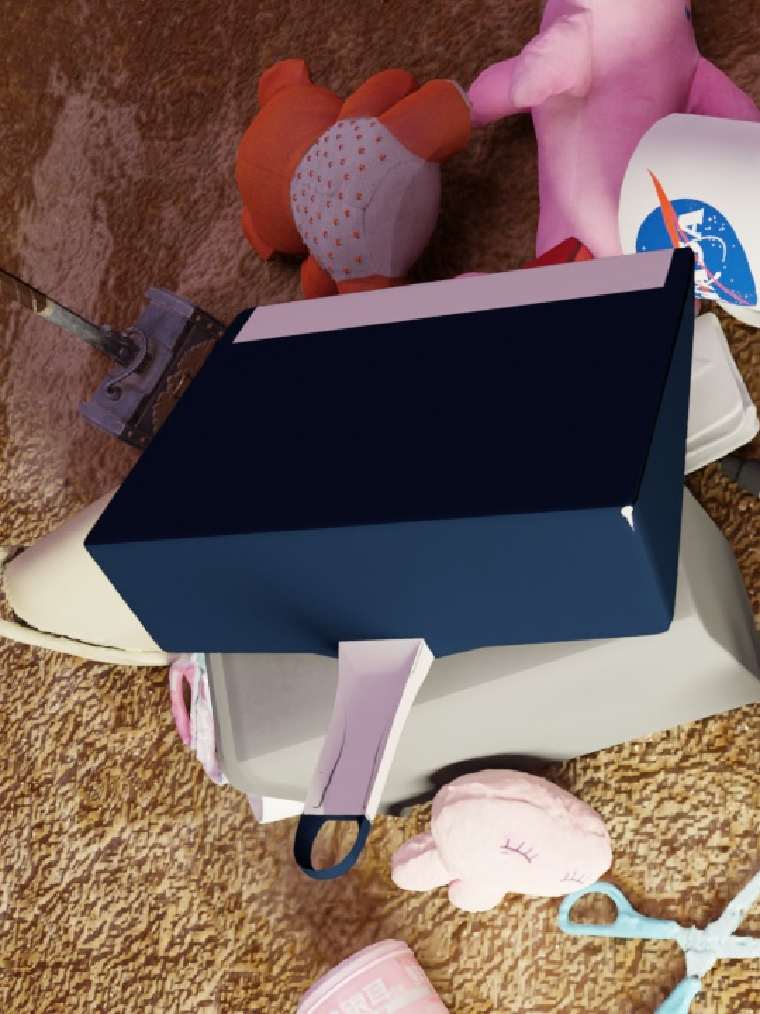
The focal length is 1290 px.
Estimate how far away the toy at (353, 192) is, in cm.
79.8
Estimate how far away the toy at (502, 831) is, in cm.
65.5
